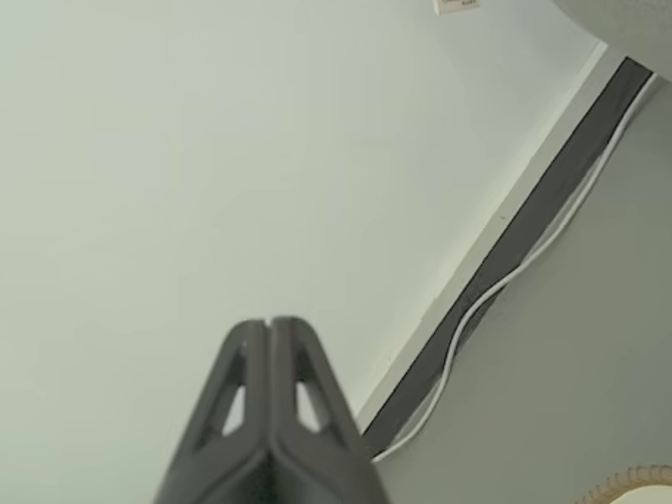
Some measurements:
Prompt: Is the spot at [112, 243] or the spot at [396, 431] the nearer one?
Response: spot at [112, 243]

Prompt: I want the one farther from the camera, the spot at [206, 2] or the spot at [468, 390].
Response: spot at [468, 390]

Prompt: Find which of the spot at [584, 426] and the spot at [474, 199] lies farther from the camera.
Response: spot at [474, 199]

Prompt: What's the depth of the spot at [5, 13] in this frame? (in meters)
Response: 0.52

